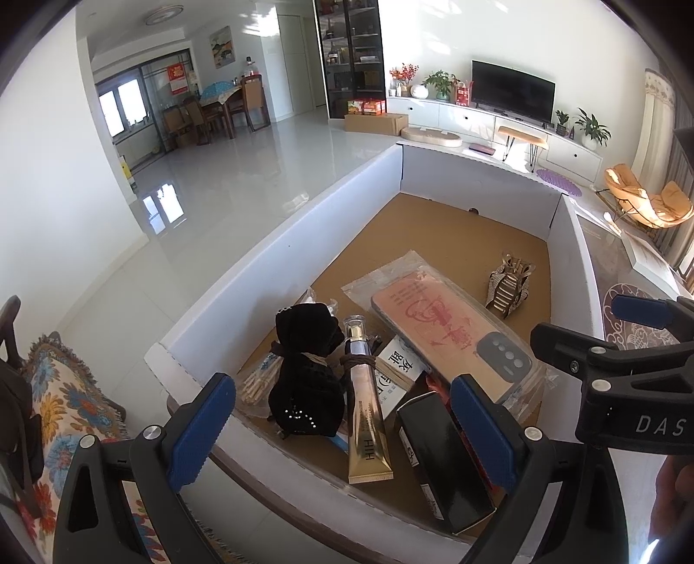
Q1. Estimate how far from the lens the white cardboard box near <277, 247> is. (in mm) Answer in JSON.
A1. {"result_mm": 234}

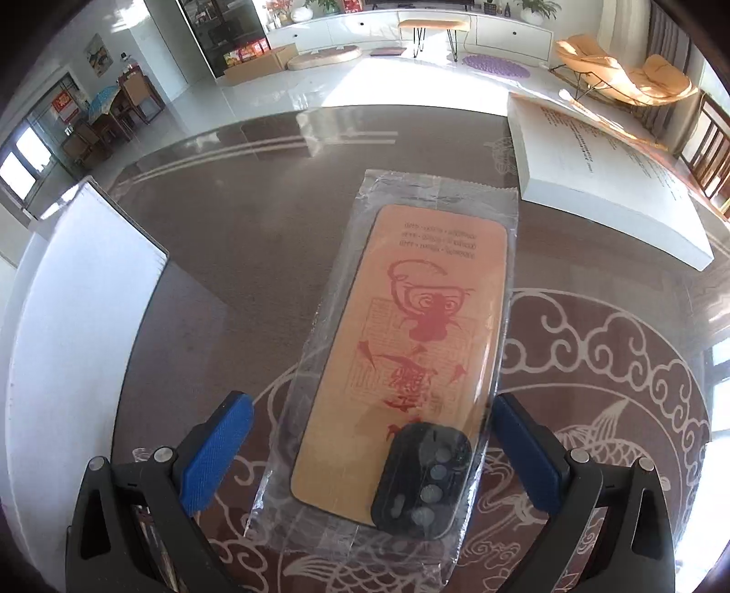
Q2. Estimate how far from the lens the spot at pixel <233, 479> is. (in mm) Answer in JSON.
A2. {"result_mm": 118}

